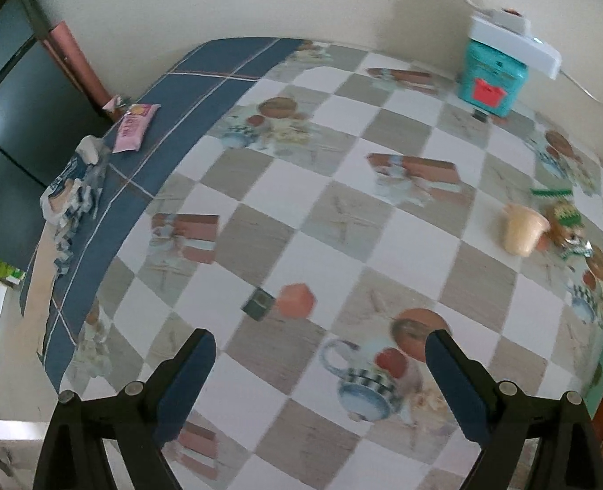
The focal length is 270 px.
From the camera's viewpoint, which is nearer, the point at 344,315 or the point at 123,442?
the point at 123,442

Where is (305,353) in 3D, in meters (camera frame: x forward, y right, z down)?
(0.197, 0.002, 0.084)

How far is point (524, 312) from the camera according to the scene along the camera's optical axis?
0.171 metres

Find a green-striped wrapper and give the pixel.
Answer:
[562,212]

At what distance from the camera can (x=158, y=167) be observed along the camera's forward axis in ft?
1.015

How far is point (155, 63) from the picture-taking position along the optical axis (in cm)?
62.1

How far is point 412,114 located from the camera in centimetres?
27.2

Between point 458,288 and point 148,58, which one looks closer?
point 458,288

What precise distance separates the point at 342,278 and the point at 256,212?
10.3cm

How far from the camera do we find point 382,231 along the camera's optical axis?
0.736ft

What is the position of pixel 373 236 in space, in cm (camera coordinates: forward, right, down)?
(22.4, 6.1, -0.7)

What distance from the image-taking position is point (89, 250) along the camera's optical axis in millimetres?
283

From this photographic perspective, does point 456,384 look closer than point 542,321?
Yes

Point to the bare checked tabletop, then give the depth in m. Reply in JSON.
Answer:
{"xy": [302, 219], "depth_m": 0.242}

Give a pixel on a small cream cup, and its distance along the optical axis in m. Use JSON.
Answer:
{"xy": [523, 231], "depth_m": 0.170}

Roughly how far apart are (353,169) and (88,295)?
0.346 m

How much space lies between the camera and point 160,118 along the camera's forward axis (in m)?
0.360

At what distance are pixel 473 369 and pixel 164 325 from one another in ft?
0.808

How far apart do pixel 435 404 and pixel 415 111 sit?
1.003ft

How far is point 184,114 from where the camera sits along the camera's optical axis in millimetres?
347
